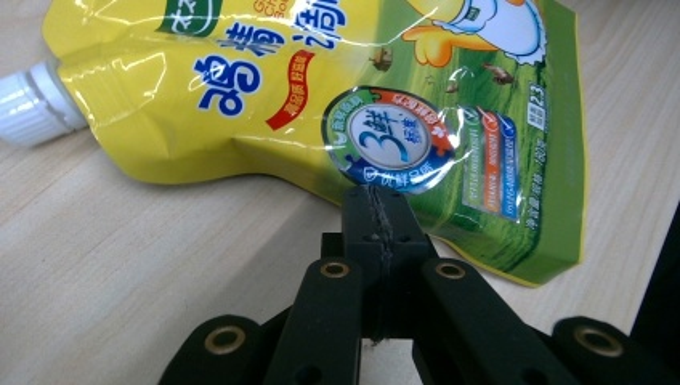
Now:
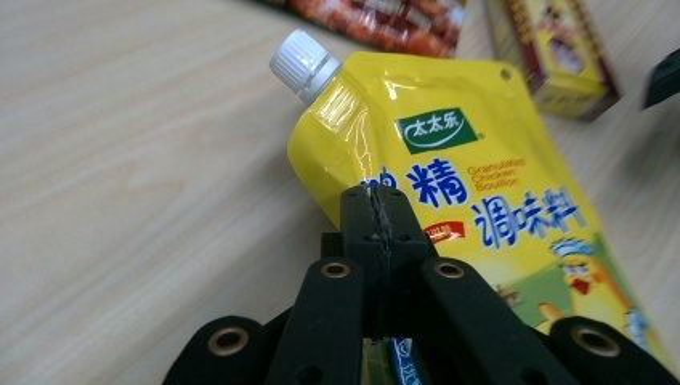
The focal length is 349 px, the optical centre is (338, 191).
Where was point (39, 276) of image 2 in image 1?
out of view
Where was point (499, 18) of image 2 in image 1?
out of view
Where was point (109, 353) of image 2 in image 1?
[29, 176]
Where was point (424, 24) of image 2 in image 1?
out of view
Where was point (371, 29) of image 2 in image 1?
out of view
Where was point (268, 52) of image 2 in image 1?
out of view
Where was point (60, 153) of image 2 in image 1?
out of view
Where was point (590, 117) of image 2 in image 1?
out of view
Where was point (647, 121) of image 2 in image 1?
out of view
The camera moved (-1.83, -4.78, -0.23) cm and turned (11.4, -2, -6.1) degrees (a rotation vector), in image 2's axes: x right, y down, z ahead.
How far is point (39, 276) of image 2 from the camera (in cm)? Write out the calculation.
Same point in image 1: out of view, so can't triangulate
Estimated depth ≈ 12.4 cm
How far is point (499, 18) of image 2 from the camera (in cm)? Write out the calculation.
Same point in image 1: out of view, so can't triangulate
Estimated depth ≈ 23.3 cm
